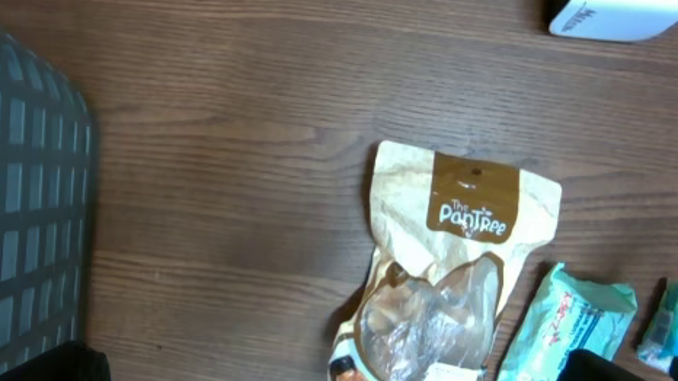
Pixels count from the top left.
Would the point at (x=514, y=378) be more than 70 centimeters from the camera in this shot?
no

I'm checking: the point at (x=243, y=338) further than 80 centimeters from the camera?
no

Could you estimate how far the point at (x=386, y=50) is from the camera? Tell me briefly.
Seen from the camera, the point at (x=386, y=50) lies at a depth of 39.7 centimeters.

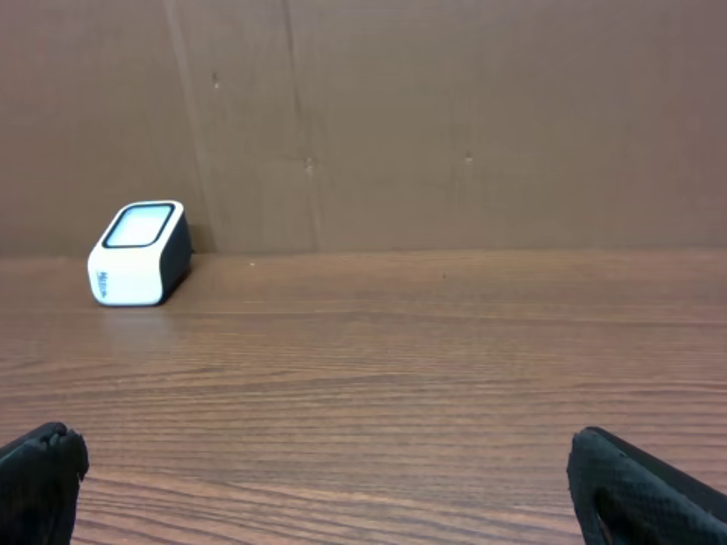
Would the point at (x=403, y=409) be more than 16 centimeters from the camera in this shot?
yes

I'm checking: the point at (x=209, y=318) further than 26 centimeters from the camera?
yes

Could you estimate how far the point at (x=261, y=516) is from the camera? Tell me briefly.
Seen from the camera, the point at (x=261, y=516) lies at a depth of 29.4 centimeters.

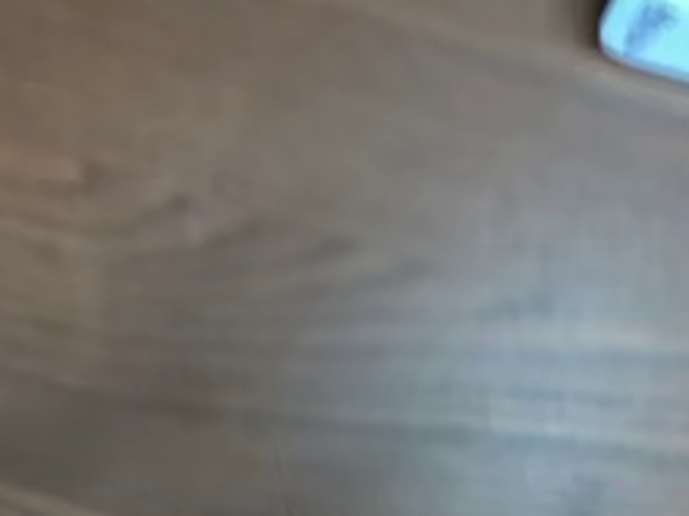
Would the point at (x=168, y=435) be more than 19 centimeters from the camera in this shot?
yes

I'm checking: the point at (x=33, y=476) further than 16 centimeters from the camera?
yes

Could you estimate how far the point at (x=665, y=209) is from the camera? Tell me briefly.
Seen from the camera, the point at (x=665, y=209) lies at a depth of 40.6 centimeters.

